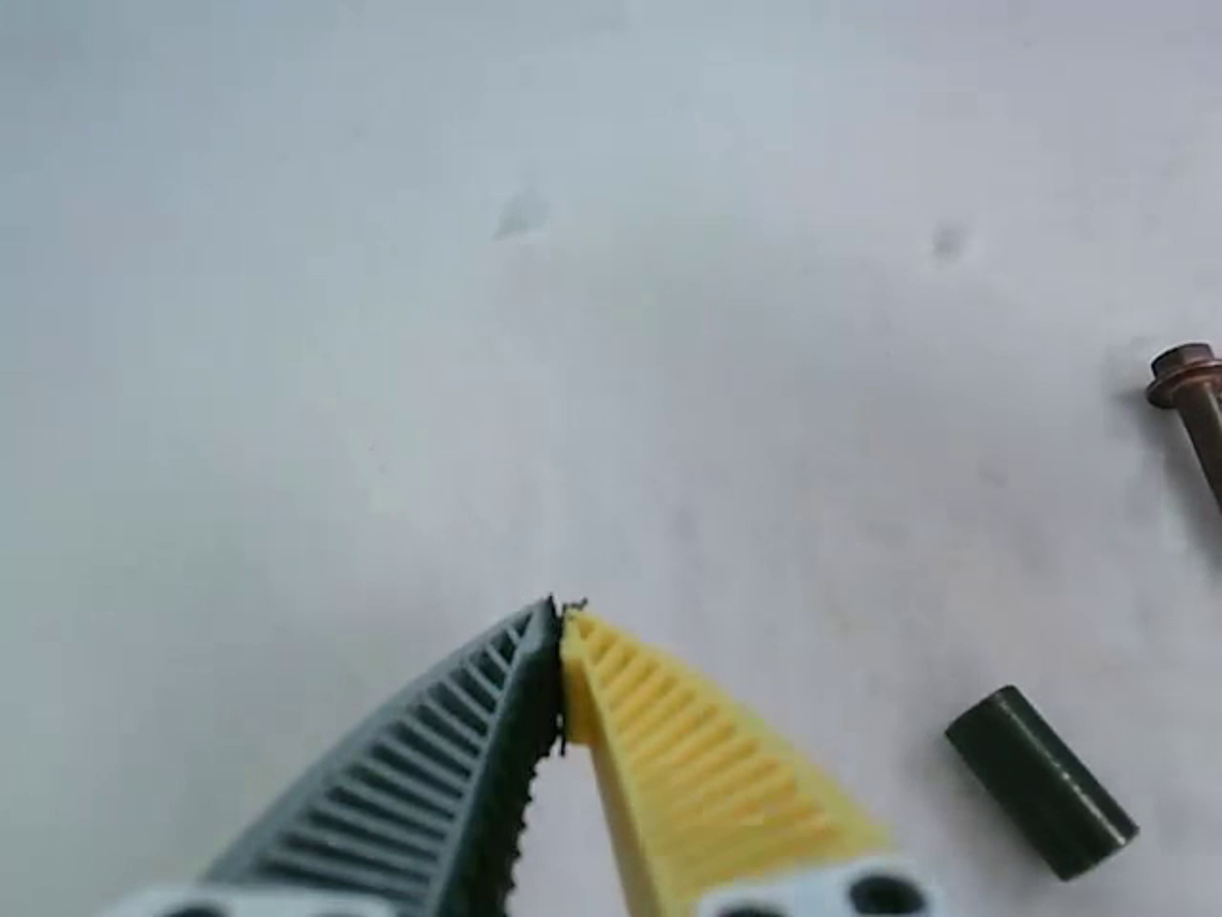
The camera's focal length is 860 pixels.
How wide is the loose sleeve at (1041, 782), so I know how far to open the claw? about 1.7 cm
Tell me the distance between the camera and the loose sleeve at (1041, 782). about 16.6 cm
